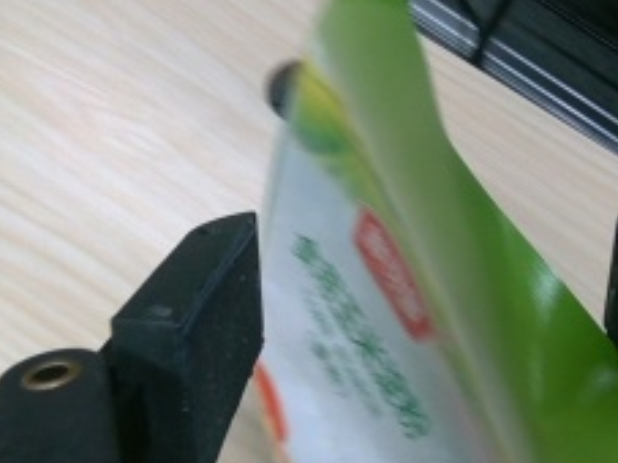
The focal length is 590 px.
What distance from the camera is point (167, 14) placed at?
0.375 m

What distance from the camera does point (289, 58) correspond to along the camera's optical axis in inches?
14.60

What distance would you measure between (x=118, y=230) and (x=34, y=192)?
0.048 m

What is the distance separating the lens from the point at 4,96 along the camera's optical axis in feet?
1.131

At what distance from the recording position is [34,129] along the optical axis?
339mm

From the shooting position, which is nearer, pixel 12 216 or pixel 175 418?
pixel 175 418

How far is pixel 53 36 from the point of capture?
1.186 feet

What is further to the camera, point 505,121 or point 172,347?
point 505,121

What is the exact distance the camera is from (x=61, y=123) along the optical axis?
1.122 feet

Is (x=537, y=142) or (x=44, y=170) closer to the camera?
(x=44, y=170)

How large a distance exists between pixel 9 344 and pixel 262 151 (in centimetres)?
15.8

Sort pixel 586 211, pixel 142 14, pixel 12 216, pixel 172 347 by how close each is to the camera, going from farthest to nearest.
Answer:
pixel 142 14, pixel 586 211, pixel 12 216, pixel 172 347

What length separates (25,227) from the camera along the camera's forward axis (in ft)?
1.047

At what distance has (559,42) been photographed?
1206 millimetres

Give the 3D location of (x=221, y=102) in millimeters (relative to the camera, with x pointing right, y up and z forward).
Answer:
(-50, 76, 355)

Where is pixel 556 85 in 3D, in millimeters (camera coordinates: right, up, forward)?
(513, 302, 1167)

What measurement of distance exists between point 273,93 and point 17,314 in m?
0.179

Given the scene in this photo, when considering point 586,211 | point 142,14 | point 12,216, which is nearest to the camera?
point 12,216

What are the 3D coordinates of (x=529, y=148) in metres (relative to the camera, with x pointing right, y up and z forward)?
(0.141, 0.053, 0.363)

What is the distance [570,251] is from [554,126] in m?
0.088

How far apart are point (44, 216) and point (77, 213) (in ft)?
0.051

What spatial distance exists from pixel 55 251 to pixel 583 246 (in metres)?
0.293

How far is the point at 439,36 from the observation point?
1.197 meters
